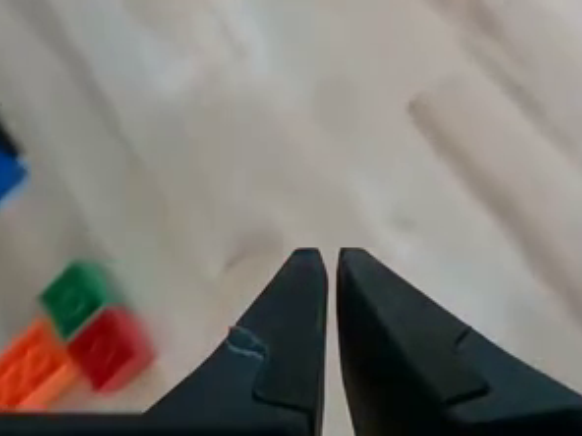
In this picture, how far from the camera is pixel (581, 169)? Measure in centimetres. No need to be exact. 29 centimetres.
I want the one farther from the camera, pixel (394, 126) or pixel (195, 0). Pixel (195, 0).
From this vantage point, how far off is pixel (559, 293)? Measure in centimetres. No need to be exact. 28 centimetres.
